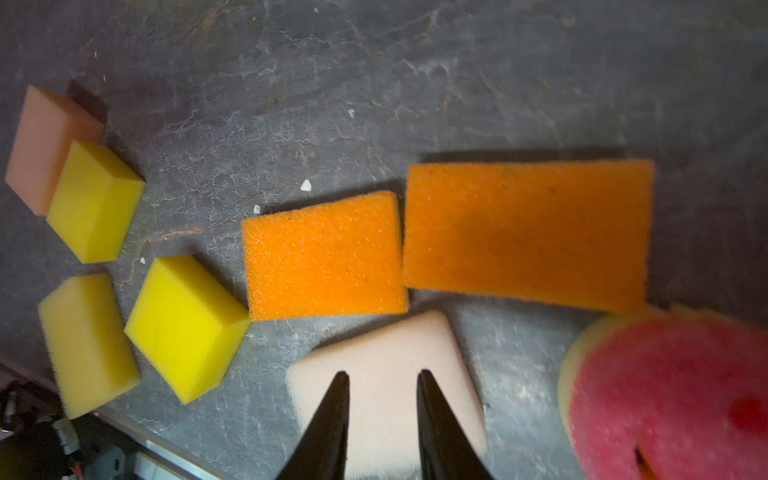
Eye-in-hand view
The along-axis distance from the fingertips to the cream rectangular foam sponge seen at x=375, y=345 works out to 2.1 inches.
